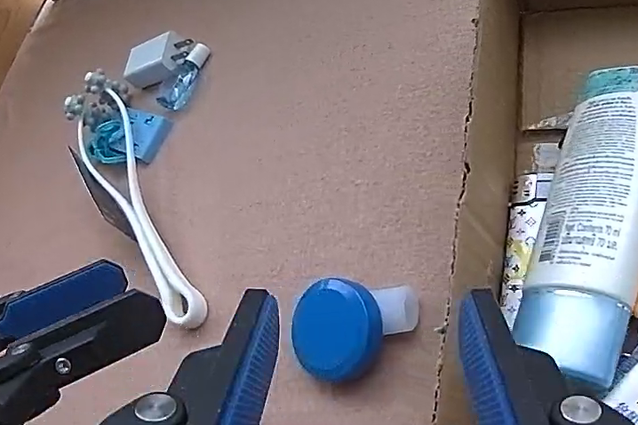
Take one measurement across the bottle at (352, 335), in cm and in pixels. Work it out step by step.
Actual size ≈ 4.7 cm
Endpoints: (346, 382), (359, 282)
Size in the image = sqrt((359 - 346)^2 + (382 - 282)^2) = 101 px
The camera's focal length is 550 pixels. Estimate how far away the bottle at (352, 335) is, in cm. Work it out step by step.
Depth = focal length * actual size / size in the image = 550 * 4.7 / 101 = 25.6 cm
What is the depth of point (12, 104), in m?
0.563
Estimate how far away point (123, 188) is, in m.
0.392
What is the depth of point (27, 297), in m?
0.186
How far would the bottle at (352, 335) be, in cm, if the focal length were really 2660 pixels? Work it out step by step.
Depth = focal length * actual size / size in the image = 2660 * 4.7 / 101 = 123.8 cm
